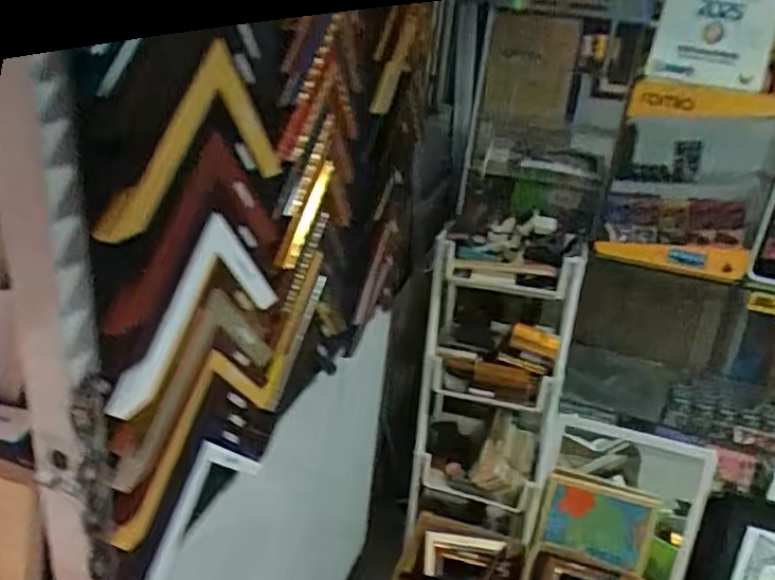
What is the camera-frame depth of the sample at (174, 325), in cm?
63.6
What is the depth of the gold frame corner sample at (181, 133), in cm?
57.7
